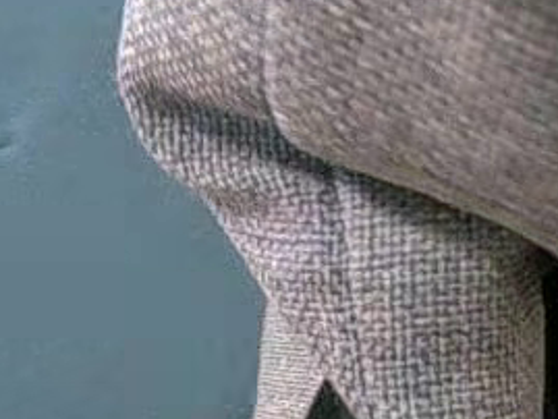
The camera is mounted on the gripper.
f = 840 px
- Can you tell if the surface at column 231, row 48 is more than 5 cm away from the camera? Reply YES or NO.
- YES.
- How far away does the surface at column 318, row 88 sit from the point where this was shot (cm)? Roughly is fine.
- 6 cm.
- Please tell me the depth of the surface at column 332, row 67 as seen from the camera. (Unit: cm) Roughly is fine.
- 6 cm.
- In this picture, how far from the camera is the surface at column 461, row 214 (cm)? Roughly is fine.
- 6 cm.
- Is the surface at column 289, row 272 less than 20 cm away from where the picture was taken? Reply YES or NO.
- YES.
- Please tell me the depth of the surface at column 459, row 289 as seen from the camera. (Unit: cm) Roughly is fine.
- 6 cm.
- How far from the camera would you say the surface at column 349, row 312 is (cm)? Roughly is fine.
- 7 cm.
